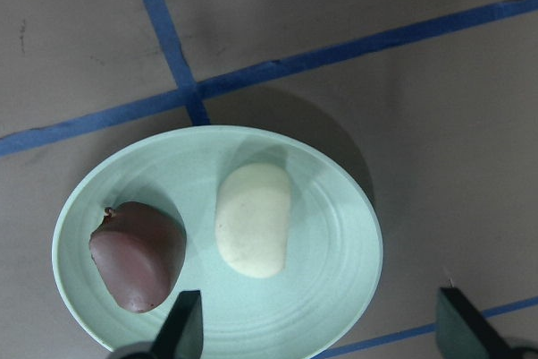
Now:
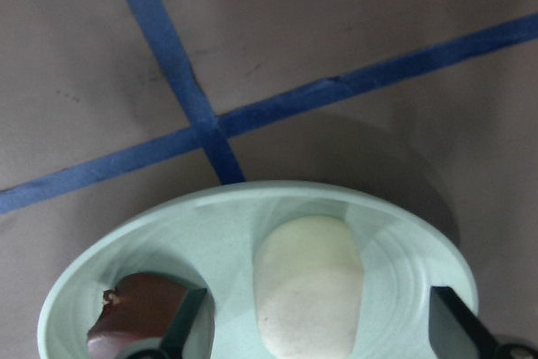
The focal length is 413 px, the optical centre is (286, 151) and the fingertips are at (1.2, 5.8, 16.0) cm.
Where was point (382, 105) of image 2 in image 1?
[308, 83]
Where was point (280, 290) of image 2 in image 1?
[230, 202]
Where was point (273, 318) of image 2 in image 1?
[225, 225]
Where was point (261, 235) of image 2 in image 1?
[223, 177]
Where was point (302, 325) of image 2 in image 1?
[246, 232]
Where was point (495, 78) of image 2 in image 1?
[386, 69]
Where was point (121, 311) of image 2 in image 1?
[117, 220]
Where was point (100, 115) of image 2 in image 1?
[117, 76]
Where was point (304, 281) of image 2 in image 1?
[247, 196]
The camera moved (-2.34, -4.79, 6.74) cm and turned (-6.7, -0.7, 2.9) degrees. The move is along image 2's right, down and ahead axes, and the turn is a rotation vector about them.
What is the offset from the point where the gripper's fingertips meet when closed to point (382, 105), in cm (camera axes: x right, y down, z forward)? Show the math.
Match in image 1: (308, 83)
Lens distortion: small
Without the rotation = (308, 83) rotated by (6.7, 0.7, -2.9) degrees = (309, 31)
Disparity in y = 31 - 105 = -74 px
Pixels from centre = 31 - 151 = -120 px
Depth = (focal length * move down - pixels from centre * move ahead) / disparity = (413 * (-4.79) - (-120) * 6.74) / (-74) = (-1978.27 - (-808.8)) / (-74) = -1169.47 / (-74) = 15.8 cm
Right of the camera = (x - centre x) * depth / focal length = (382 - 286) * 15.8 / 413 = 3.7 cm
Down from the camera = (y - centre y) * depth / focal length = (105 - 151) * 15.8 / 413 = -1.8 cm
From the fingertips = (right, down, depth) - fingertips = (3.7, -1.8, 15.8) - (1.2, 5.8, 16.0) = (2.5, -7.6, -0.2) cm
Between the fingers? no
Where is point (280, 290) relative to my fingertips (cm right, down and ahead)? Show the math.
Match in image 1: (230, 202)
Lens distortion: small
Without the rotation = (230, 202) rotated by (6.7, 0.7, -2.9) degrees = (237, 156)
Disparity in y = 156 - 290 = -134 px
Pixels from centre = 156 - 151 = 5 px
Depth = (focal length * move down - pixels from centre * move ahead) / disparity = (413 * (-4.79) - 5 * 6.74) / (-134) = (-1978.27 - 33.7) / (-134) = -2011.97 / (-134) = 15.0 cm
Right of the camera = (x - centre x) * depth / focal length = (280 - 286) * 15.0 / 413 = -0.2 cm
Down from the camera = (y - centre y) * depth / focal length = (290 - 151) * 15.0 / 413 = 5.0 cm
From the fingertips = (right, down, depth) - fingertips = (-0.2, 5.0, 15.0) - (1.2, 5.8, 16.0) = (-1.4, -0.8, -1.0) cm
Between the fingers? yes
